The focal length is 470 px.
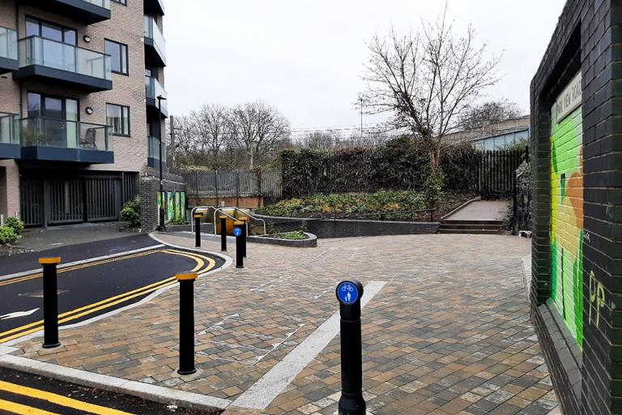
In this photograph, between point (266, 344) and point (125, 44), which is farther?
point (125, 44)

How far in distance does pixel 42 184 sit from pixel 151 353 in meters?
18.2

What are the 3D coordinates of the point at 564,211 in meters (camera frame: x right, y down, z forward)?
(2.20, 0.03, 4.13)

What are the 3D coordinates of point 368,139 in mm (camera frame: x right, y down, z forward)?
(3678, -4356, 30578)

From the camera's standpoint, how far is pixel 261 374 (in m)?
4.46

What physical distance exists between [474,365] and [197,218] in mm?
10882

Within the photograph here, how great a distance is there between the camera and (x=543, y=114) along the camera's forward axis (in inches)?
201

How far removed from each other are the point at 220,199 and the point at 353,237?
12.3m

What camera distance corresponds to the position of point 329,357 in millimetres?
4852

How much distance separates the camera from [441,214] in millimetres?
20281

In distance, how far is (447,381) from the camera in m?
4.18

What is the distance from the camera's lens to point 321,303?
7.12 meters

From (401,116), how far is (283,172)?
25.5 feet

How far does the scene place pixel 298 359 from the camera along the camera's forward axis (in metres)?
4.82

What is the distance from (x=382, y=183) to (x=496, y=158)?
19.8ft

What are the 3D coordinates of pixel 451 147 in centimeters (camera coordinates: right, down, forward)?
(754, -324, 2547)

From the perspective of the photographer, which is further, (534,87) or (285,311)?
(285,311)

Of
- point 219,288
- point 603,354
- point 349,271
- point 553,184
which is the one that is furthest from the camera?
point 349,271

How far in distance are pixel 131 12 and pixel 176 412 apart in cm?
2532

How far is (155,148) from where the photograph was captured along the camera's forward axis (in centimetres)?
2664

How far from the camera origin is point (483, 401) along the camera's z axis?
378 centimetres

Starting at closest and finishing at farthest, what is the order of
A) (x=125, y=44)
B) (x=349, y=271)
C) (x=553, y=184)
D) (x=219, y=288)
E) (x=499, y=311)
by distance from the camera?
(x=553, y=184) < (x=499, y=311) < (x=219, y=288) < (x=349, y=271) < (x=125, y=44)
